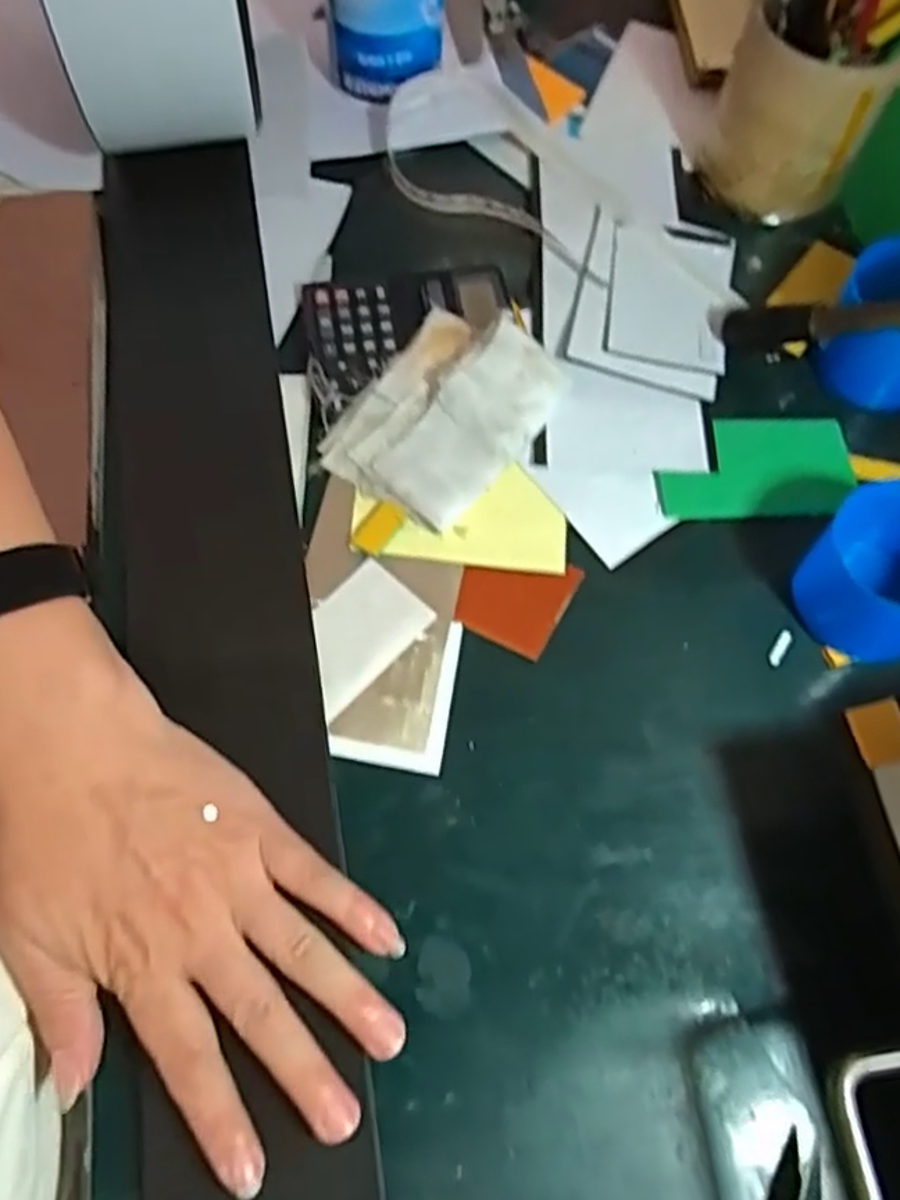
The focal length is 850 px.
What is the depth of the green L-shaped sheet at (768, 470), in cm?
41.8
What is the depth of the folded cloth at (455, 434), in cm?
40.9
